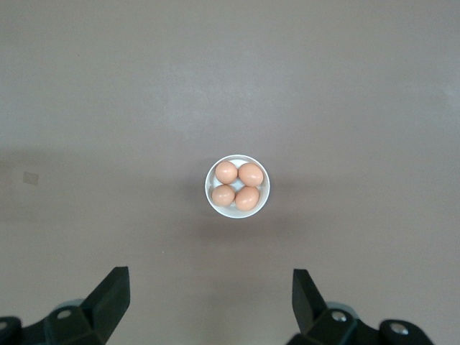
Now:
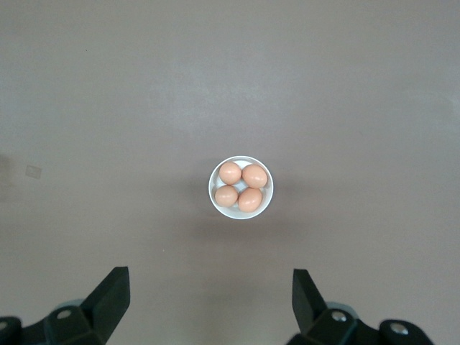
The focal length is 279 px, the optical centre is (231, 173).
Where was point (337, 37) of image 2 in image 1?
[328, 33]
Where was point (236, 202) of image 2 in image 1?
[233, 201]
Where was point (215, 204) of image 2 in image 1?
[212, 204]
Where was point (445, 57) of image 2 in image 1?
[438, 48]
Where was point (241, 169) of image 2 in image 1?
[237, 168]
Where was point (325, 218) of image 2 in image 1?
[324, 214]
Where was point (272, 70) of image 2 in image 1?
[265, 68]
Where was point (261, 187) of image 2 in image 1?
[258, 186]
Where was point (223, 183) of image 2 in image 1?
[220, 183]
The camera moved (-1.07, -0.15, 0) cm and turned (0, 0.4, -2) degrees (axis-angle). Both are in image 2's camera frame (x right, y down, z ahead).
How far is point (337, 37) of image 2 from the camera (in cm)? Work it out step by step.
Match in image 1: (328, 33)
Lens distortion: small
With the camera's turn undone = (328, 33) rotated by (0, -0.4, 2) degrees = (331, 37)
Disparity in x = 331 - 337 = -6 px, too small to triangulate
Depth ≈ 52.6 cm
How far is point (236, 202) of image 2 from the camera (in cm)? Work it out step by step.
Match in image 1: (233, 201)
Lens distortion: small
With the camera's turn undone = (233, 201) rotated by (0, -0.4, 2) degrees = (230, 201)
Disparity in x = 230 - 236 = -6 px, too small to triangulate
Depth ≈ 53.6 cm
